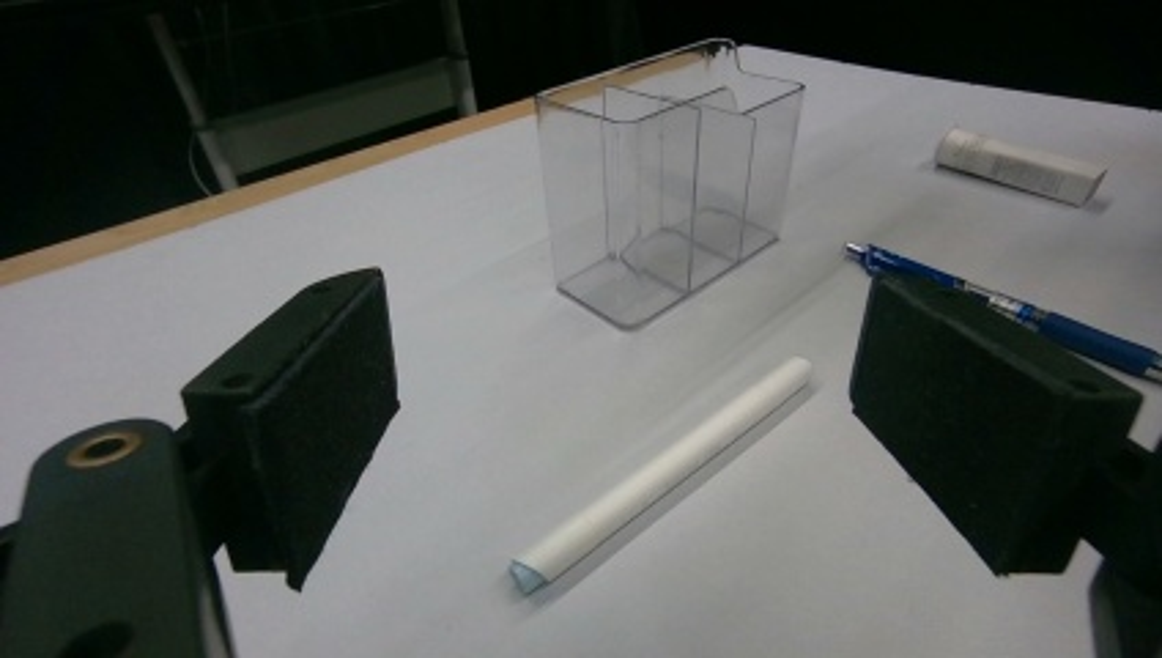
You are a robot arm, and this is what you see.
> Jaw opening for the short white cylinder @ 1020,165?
Looks like 2.7 cm.
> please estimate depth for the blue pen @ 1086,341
Its depth is about 24.9 cm.
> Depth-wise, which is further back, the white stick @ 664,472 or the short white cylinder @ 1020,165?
The short white cylinder is more distant.
